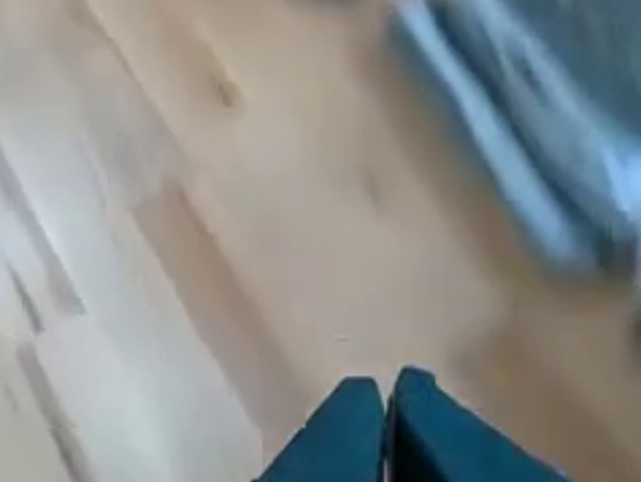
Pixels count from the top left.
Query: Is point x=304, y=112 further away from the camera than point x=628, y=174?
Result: yep
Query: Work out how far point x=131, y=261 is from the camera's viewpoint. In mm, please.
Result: Point x=131, y=261 sits about 453 millimeters away.
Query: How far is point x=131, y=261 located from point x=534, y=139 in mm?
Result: Approximately 213 millimeters.
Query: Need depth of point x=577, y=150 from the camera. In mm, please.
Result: About 421 millimeters from the camera.
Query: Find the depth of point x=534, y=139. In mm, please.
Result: The depth is 429 millimeters.
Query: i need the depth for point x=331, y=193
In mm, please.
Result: Approximately 451 millimeters.
